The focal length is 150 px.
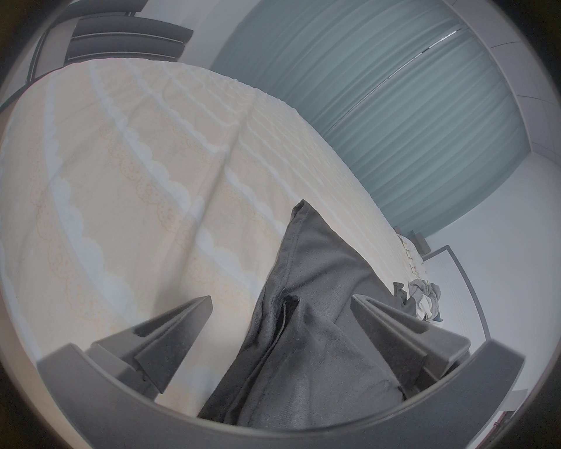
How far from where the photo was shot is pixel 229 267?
0.11m

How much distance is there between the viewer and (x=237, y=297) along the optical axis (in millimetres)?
104

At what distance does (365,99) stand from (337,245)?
1587 mm

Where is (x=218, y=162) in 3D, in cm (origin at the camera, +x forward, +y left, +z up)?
(14.8, 6.5, 6.7)

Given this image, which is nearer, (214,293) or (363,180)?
(214,293)

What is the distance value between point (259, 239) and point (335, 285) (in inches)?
4.52

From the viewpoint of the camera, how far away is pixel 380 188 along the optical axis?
140.6 cm

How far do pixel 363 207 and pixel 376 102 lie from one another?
1.24 m

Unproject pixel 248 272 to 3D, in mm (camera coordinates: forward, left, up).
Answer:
(121, 26, -40)

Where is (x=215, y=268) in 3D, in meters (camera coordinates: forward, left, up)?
(0.104, 0.048, -0.032)

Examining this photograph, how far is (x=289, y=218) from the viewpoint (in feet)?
0.65

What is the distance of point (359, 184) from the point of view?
3.176 ft

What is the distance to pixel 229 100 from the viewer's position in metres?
0.29

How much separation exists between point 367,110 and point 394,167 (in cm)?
61.9

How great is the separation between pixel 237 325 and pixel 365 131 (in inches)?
66.16

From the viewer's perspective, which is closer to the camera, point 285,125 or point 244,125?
point 244,125

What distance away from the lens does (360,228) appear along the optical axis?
0.40 metres

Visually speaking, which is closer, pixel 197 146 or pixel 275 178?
pixel 197 146

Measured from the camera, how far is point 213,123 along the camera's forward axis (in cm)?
19.7

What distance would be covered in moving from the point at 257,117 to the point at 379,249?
540 mm

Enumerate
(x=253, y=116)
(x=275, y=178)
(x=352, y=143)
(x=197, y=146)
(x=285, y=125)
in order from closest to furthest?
(x=197, y=146)
(x=275, y=178)
(x=253, y=116)
(x=285, y=125)
(x=352, y=143)

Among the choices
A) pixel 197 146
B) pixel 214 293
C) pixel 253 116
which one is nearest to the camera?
pixel 214 293

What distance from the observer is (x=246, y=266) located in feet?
0.40
